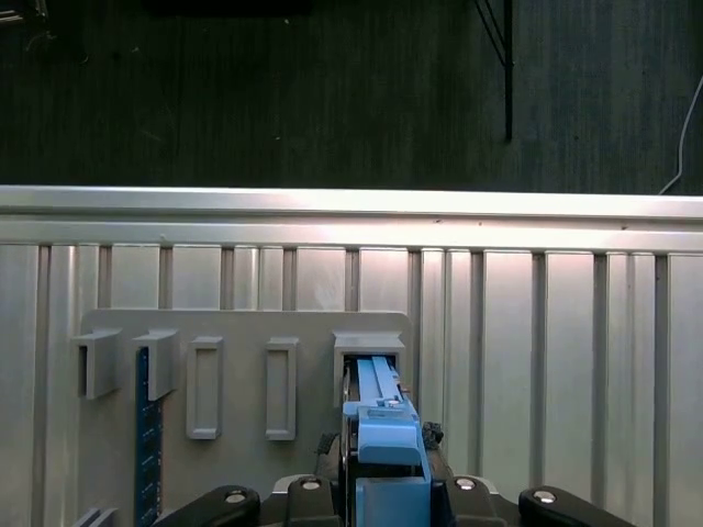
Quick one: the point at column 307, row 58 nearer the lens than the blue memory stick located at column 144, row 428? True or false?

false

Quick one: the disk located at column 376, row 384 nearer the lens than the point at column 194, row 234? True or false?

true

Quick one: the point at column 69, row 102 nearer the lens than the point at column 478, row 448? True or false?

false

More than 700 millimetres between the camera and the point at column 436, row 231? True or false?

false

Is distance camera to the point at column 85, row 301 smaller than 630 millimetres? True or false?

true

